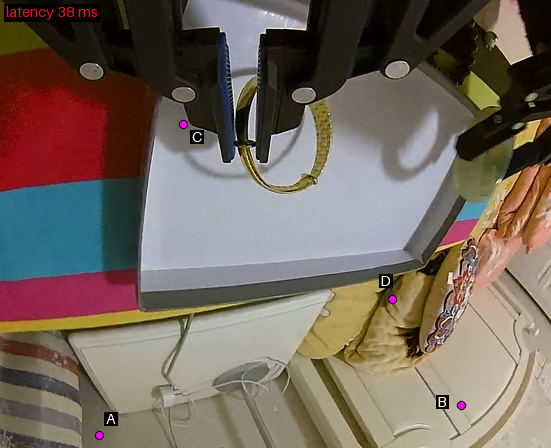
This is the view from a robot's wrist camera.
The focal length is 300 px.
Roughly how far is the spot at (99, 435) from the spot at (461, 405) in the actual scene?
About 47.5 inches
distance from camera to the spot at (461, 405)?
About 31.6 inches
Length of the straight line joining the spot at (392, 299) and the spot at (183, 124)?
About 31.3 inches
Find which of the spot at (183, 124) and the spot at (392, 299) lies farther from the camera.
The spot at (392, 299)
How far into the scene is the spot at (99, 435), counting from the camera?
About 21.1 inches
